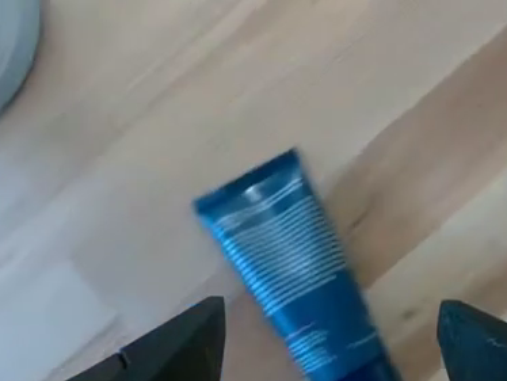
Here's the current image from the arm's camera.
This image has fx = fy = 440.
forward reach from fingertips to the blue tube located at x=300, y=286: 43 mm
